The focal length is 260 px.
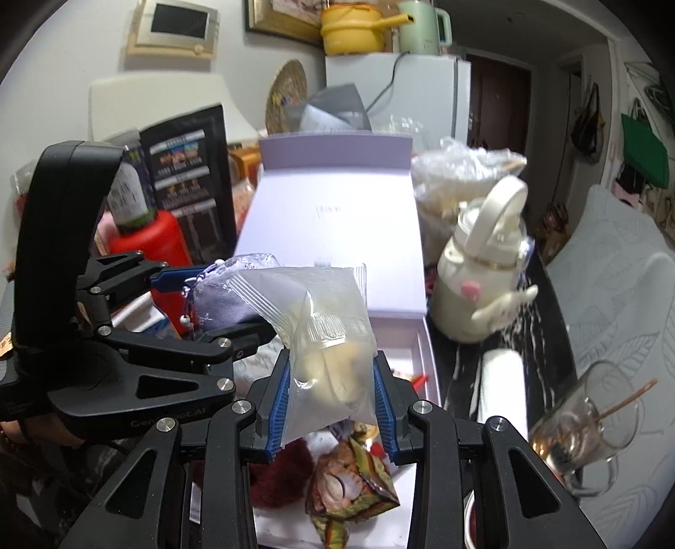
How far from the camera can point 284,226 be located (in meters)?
0.312

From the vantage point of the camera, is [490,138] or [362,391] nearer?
[362,391]

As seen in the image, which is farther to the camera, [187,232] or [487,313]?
[187,232]

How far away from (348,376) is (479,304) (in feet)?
0.611

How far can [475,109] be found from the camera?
2423 mm

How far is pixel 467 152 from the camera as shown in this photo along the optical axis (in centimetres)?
30.4

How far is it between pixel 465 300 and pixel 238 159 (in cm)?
49.0

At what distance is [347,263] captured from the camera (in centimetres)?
28.3

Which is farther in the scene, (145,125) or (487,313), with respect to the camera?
(145,125)

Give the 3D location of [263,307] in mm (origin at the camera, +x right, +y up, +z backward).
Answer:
(-33, -9, -120)

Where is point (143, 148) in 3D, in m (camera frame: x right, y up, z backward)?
(-0.264, 0.195, -0.250)

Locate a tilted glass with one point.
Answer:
(591, 422)

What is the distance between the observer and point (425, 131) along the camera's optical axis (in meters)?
0.539

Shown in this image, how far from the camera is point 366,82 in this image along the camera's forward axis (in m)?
0.673

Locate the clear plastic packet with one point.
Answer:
[324, 338]

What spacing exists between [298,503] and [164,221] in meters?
0.312

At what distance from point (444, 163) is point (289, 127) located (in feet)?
1.224

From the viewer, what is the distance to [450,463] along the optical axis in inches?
2.00

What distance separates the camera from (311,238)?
30.0 centimetres
